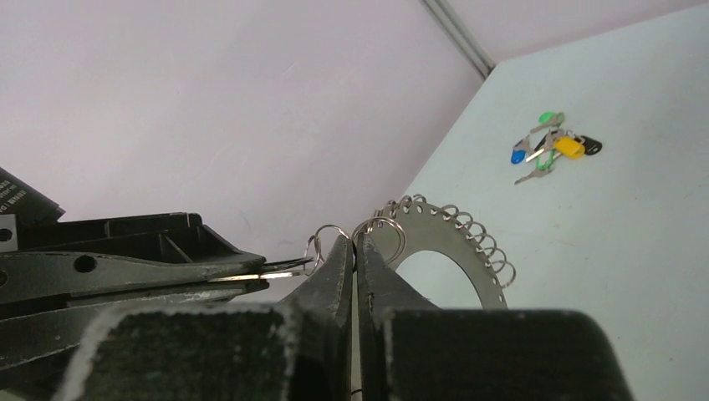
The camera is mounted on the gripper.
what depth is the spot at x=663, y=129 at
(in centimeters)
around 40.6cm
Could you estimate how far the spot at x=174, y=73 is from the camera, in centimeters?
around 62.5cm
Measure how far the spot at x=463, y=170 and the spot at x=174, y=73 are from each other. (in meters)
around 0.540m
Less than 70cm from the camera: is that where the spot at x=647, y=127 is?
yes
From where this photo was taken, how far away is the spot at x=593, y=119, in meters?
around 0.497m
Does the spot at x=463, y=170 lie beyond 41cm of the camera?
yes
